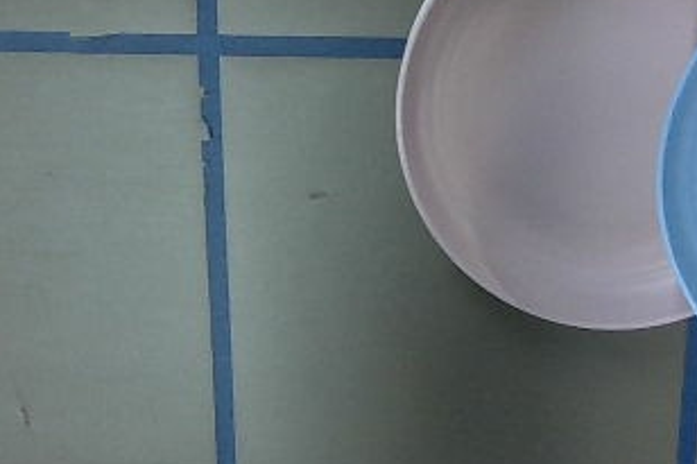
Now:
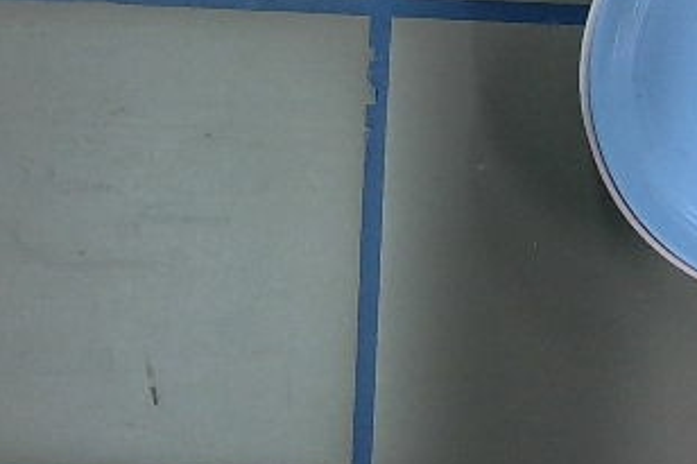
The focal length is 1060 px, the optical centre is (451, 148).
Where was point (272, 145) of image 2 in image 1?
[113, 182]
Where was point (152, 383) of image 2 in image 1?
[23, 405]
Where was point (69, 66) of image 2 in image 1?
out of view
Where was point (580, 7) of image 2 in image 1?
[401, 42]
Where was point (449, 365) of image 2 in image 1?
[302, 382]
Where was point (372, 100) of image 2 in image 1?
[206, 137]
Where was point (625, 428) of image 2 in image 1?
[477, 437]
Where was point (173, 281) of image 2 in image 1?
[30, 311]
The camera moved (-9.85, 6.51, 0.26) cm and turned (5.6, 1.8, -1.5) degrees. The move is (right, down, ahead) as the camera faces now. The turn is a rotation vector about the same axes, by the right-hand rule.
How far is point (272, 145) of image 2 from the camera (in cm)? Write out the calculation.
In image 1: (113, 182)
Lens distortion: small
Corrected for the turn = (113, 182) rotated by (-5.6, -1.8, 1.5) degrees = (71, 278)
Shift in x = 71 − 272 = -201 px
Pixels from centre = 71 − 451 = -380 px
Depth = (focal length × move right − pixels from centre × move ahead) ÷ shift = (1060 × (-9.85) − (-380) × 0.26) ÷ (-201) = (-10441 − (-98.8)) ÷ (-201) = -10342.2 ÷ (-201) = 51.5 cm
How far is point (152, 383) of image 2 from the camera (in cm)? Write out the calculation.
In image 1: (23, 405)
Lens distortion: small
Corrected for the turn = (23, 405) rotated by (-5.6, -1.8, 1.5) degrees = (-38, 510)
Shift in x = -38 − 152 = -190 px
Pixels from centre = -38 − 451 = -489 px
Depth = (focal length × move right − pixels from centre × move ahead) ÷ shift = (1060 × (-9.85) − (-489) × 0.26) ÷ (-190) = (-10441 − (-127.14)) ÷ (-190) = -10313.86 ÷ (-190) = 54.3 cm
